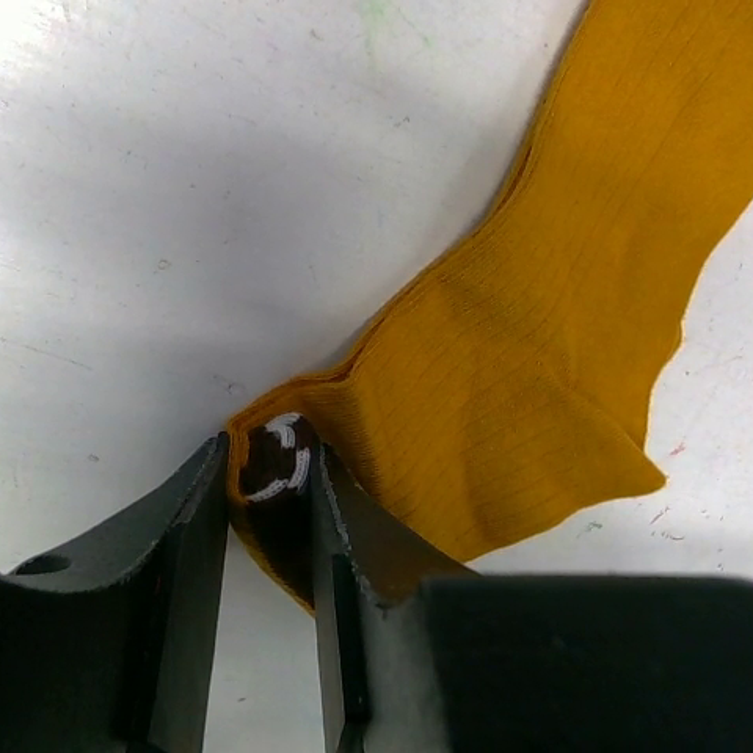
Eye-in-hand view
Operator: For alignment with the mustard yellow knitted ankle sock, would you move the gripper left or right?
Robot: Right
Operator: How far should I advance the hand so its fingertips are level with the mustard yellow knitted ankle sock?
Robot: 0.8 inches
